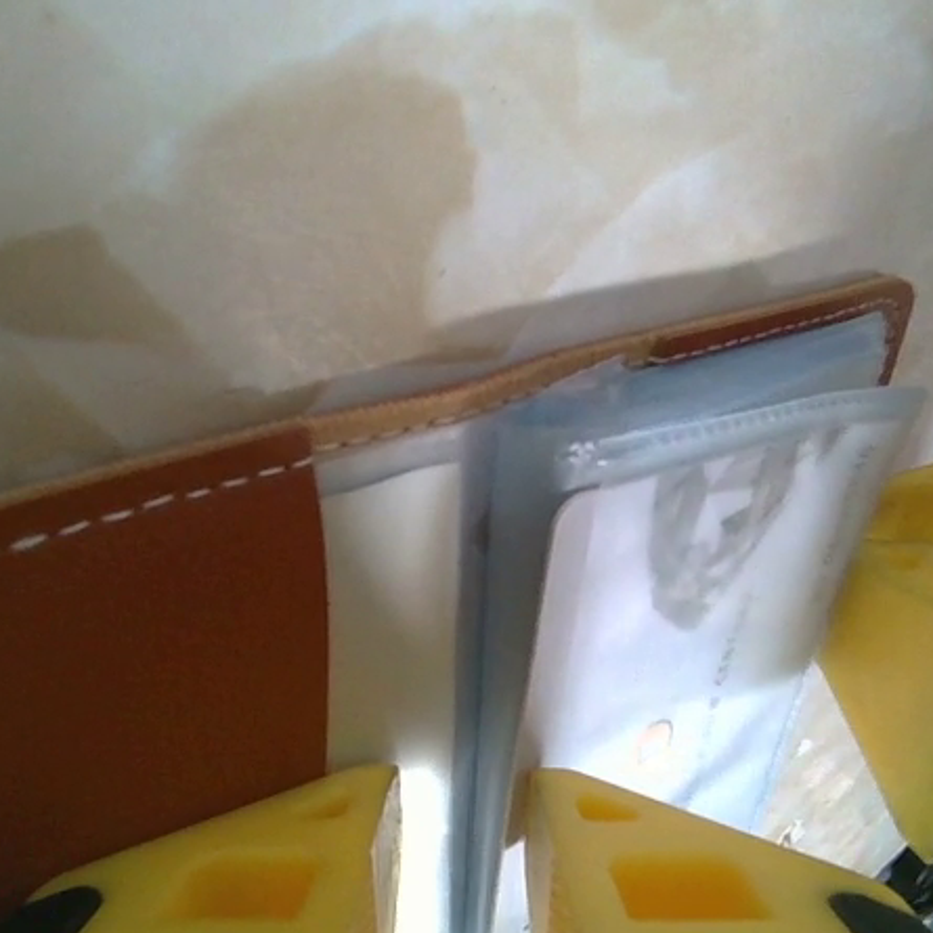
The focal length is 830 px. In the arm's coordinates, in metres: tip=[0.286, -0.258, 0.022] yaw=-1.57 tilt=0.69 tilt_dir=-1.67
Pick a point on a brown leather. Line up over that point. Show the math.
Brown leather: at (42, 692)
Spot straight below the gripper: (449, 793)
Offset right in the image ≈ -0.037 m
Offset up in the image ≈ 0.033 m
Image right, in the arm's axes = (cos(yaw), sin(yaw)) = (cos(-1.57), sin(-1.57)) = (0.001, -1.000)
Image up, in the arm's axes = (-sin(yaw), cos(yaw)) = (1.000, 0.001)
Move = offset right × image right + offset up × image up = -0.037 × (0.001, -1.000) + 0.033 × (1.000, 0.001) = (0.033, 0.037) m
New position = tip + move = (0.286, -0.258) + (0.033, 0.037) = (0.319, -0.221) m
Distance to move = √(0.033² + 0.037²) = 0.050 m
Lined up already (within 0.02 m)? 0.050 ≥ 0.02, so no
